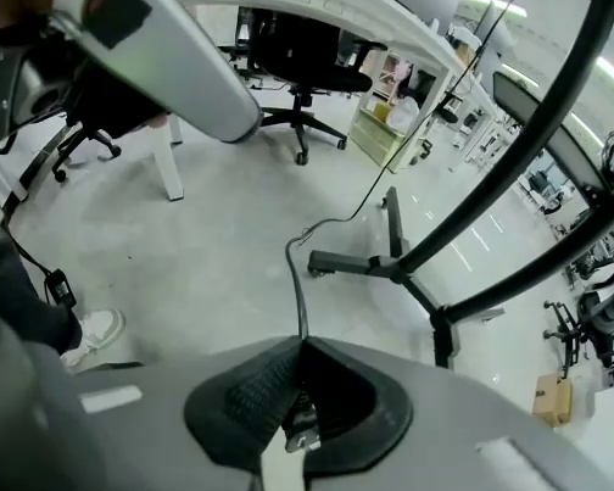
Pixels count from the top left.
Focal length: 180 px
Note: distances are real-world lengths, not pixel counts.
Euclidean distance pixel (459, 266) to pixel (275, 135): 49.4 inches.
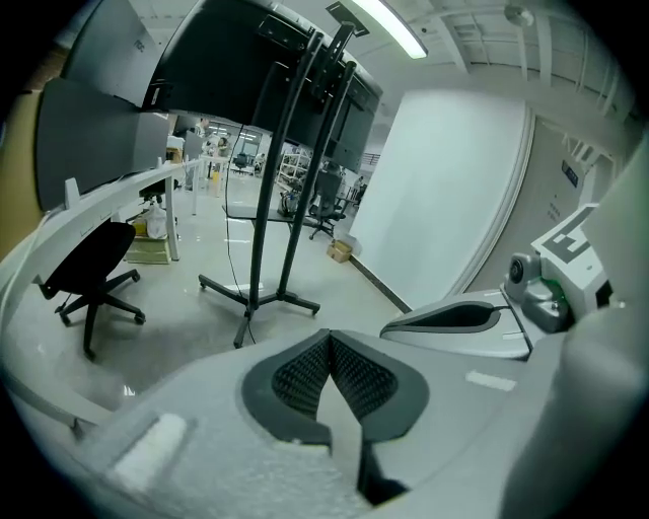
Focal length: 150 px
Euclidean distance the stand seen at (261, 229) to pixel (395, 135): 75.5 inches.
